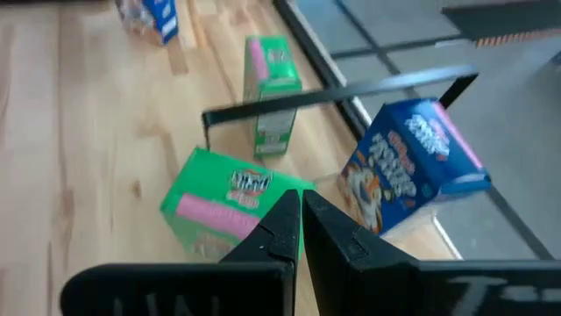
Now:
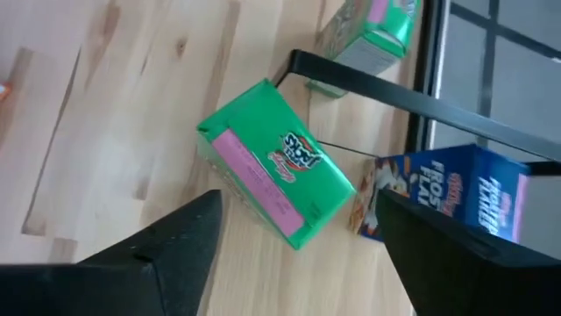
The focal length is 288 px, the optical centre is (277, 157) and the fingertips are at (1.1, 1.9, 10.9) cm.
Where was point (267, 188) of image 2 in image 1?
[239, 222]
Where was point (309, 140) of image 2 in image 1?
[255, 168]
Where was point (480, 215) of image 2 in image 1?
[425, 146]
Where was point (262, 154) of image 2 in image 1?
[222, 198]
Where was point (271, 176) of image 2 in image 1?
[239, 211]
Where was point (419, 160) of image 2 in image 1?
[365, 145]
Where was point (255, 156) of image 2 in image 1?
[217, 202]
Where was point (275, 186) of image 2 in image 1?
[245, 217]
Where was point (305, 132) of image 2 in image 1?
[249, 165]
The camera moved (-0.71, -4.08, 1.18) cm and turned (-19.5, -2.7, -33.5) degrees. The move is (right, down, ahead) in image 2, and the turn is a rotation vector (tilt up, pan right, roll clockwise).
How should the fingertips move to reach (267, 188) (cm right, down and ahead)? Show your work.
Match in image 1: (239, 222)
Lens distortion: small
Without the rotation = (239, 222) rotated by (19.5, 2.7, 33.5) degrees = (251, 101)
Shift in y = 101 - 188 = -87 px
Pixels from centre = 101 - 157 = -56 px
Depth = (focal length * move down - pixels from centre * move ahead) / shift = (288 * (-4.08) - (-56) * 1.18) / (-87) = (-1175.04 - (-66.08)) / (-87) = -1108.96 / (-87) = 12.7 cm
Right of the camera = (x - centre x) * depth / focal length = (267 - 277) * 12.7 / 288 = -0.4 cm
Down from the camera = (y - centre y) * depth / focal length = (188 - 157) * 12.7 / 288 = 1.4 cm
From the fingertips = (right, down, depth) - fingertips = (-0.4, 1.4, 12.7) - (1.1, 1.9, 10.9) = (-1.5, -0.5, 1.8) cm
Would the fingertips close on that exact spot? no
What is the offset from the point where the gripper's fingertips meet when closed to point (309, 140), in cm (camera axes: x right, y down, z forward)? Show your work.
Match in image 1: (255, 168)
Lens distortion: small
Without the rotation = (255, 168) rotated by (19.5, 2.7, 33.5) degrees = (294, 62)
Shift in y = 62 - 140 = -78 px
Pixels from centre = 62 - 157 = -95 px
Depth = (focal length * move down - pixels from centre * move ahead) / shift = (288 * (-4.08) - (-95) * 1.18) / (-78) = (-1175.04 - (-112.1)) / (-78) = -1062.94 / (-78) = 13.6 cm
Right of the camera = (x - centre x) * depth / focal length = (309 - 277) * 13.6 / 288 = 1.5 cm
Down from the camera = (y - centre y) * depth / focal length = (140 - 157) * 13.6 / 288 = -0.8 cm
From the fingertips = (right, down, depth) - fingertips = (1.5, -0.8, 13.6) - (1.1, 1.9, 10.9) = (0.4, -2.7, 2.7) cm
Would the fingertips close on that exact spot? no
